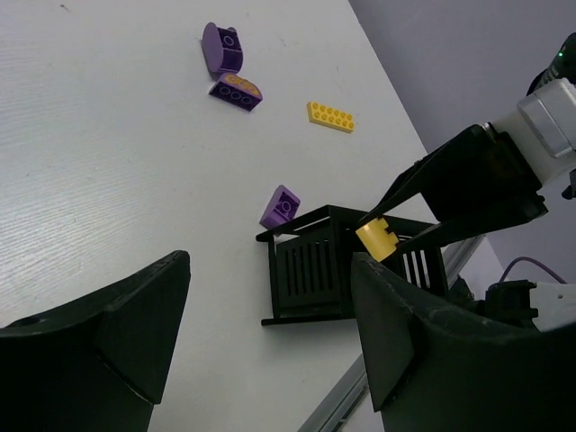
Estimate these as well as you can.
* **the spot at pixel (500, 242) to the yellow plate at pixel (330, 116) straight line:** 529 mm
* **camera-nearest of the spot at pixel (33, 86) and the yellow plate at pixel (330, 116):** The spot at pixel (33, 86)
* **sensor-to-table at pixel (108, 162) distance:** 354 mm
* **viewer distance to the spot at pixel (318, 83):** 602 mm
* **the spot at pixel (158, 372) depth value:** 115 mm
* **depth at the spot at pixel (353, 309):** 320 mm
